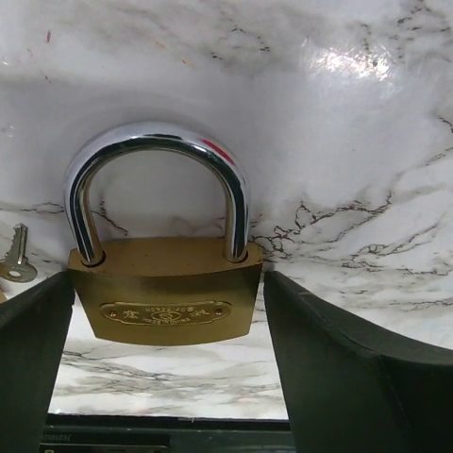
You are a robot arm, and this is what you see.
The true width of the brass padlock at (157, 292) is 2.2 inches.
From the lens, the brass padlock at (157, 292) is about 5.1 inches away.
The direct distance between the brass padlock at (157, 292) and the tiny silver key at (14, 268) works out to 2.3 inches.
